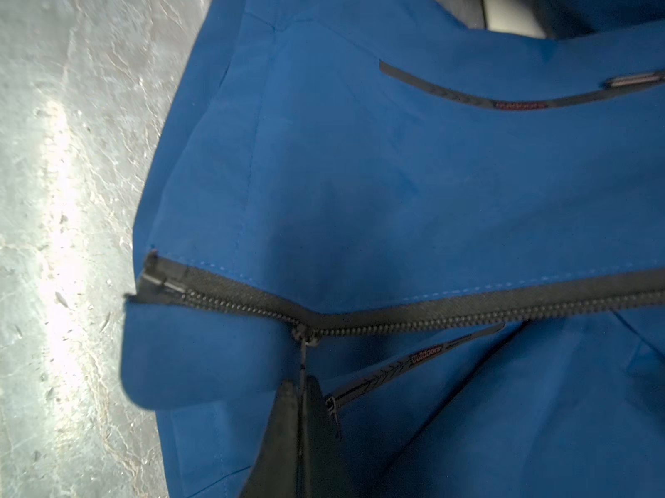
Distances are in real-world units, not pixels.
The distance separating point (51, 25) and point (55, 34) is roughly 0.5 centimetres.
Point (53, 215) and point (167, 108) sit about 8.3 centimetres from each other.
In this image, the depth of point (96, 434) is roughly 14.1 centimetres.
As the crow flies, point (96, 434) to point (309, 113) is 20.1 centimetres.
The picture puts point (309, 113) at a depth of 14.7 centimetres.
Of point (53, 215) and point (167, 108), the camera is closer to point (53, 215).
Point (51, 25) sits 13.0 centimetres from the camera.
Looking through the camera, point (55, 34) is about 13.1 centimetres away.
